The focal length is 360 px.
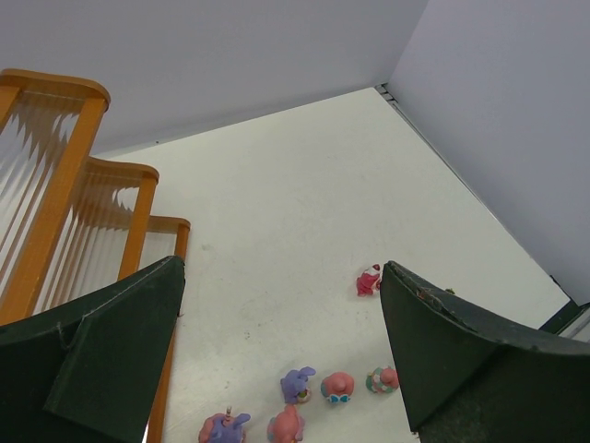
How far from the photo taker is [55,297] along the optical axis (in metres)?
0.556

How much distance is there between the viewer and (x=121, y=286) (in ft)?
0.354

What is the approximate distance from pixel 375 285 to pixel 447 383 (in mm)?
582

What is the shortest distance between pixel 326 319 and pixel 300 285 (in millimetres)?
76

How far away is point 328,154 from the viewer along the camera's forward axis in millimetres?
848

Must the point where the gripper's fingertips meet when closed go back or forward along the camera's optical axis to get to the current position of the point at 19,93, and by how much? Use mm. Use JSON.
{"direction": "forward", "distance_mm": 245}

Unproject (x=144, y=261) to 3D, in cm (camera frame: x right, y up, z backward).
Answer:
(-25.6, -6.2, -62.0)

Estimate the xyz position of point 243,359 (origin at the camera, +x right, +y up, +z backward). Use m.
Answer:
(-0.078, -0.211, -0.571)

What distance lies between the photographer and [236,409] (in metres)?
0.532

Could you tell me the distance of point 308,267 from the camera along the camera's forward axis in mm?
681

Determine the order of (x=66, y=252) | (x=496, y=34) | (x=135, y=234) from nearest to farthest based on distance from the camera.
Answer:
(x=135, y=234) → (x=66, y=252) → (x=496, y=34)

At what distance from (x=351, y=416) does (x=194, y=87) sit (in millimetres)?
670

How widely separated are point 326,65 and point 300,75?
7.4 cm

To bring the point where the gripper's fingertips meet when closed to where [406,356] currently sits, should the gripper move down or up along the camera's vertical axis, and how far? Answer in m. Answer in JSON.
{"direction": "down", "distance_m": 0.024}

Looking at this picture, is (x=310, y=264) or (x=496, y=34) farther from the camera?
(x=496, y=34)

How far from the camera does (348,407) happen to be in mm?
564

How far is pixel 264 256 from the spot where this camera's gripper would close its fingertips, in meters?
0.529

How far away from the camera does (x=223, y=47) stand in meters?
0.690

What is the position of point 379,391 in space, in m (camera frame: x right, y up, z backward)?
(0.135, -0.260, -0.564)

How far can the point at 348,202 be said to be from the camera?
2.568ft

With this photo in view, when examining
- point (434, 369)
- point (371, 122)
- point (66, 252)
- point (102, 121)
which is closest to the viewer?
point (434, 369)

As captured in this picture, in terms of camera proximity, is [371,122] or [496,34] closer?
[496,34]

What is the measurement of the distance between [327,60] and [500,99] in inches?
15.77

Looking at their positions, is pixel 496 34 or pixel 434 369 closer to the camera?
pixel 434 369

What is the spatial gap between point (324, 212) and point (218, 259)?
242mm

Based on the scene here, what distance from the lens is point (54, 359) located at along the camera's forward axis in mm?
71

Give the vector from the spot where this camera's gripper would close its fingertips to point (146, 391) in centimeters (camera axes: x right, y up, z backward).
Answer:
(-4.2, -3.6, 3.5)
